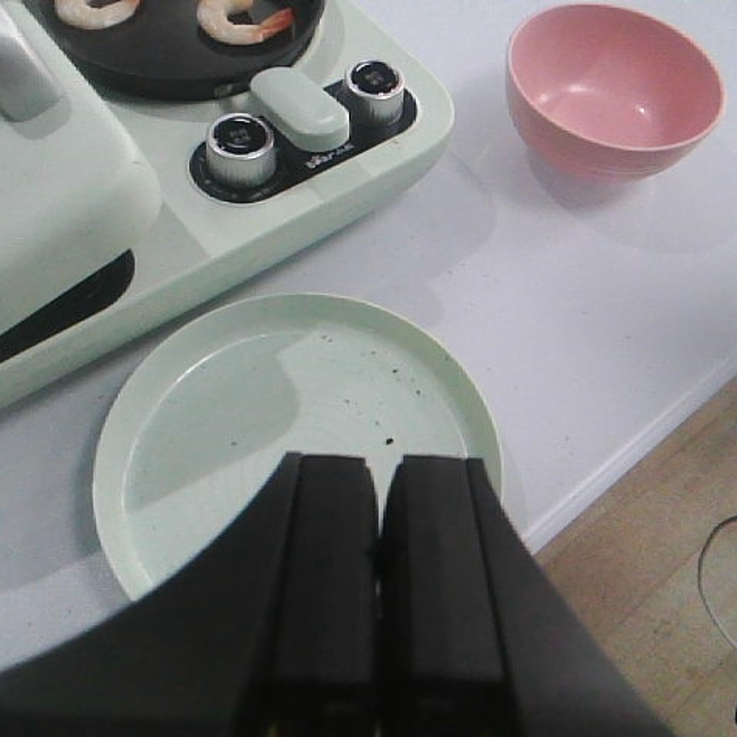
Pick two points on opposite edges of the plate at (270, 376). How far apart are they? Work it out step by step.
Real span ≈ 18.1 cm
Edge pixels: (93, 478), (460, 369)
Apparent span = √((460 − 93)² + (478 − 369)²) = 383 px
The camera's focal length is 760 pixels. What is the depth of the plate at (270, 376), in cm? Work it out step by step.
Depth = focal length × real span / apparent span = 760 × 18.1 / 383 = 35.9 cm
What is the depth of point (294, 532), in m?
0.09
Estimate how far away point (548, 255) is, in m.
0.46
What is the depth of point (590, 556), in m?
1.17
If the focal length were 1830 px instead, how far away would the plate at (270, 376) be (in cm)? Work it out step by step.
Depth = focal length × real span / apparent span = 1830 × 18.1 / 383 = 86.5 cm
